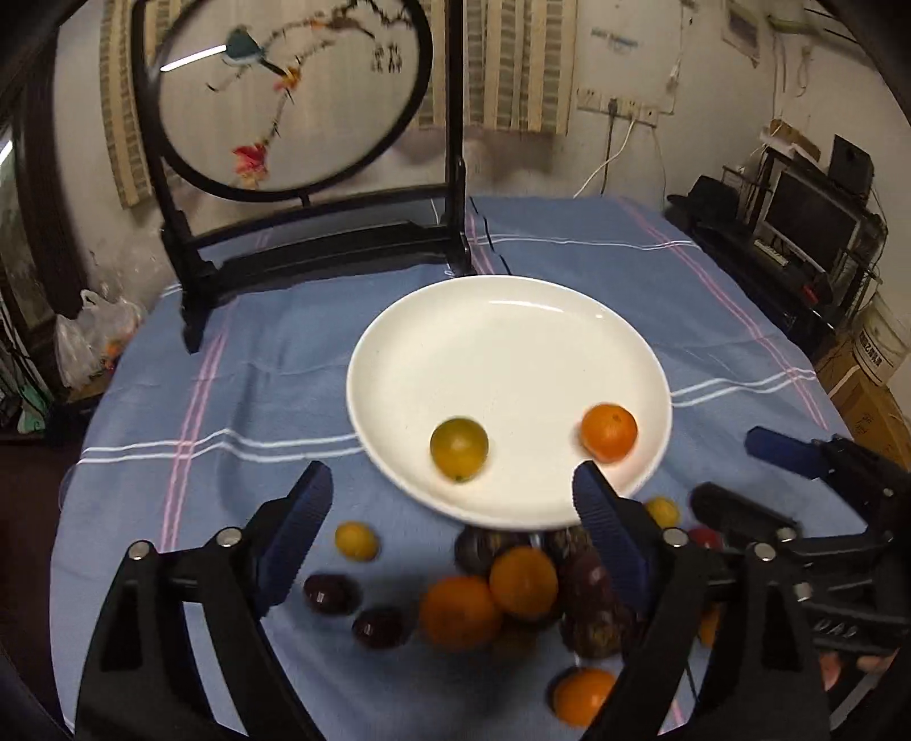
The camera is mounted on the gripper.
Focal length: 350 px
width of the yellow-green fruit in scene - 4 cm
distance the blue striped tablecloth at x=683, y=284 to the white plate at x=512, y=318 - 29 cm
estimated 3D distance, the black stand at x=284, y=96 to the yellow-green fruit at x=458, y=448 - 36 cm
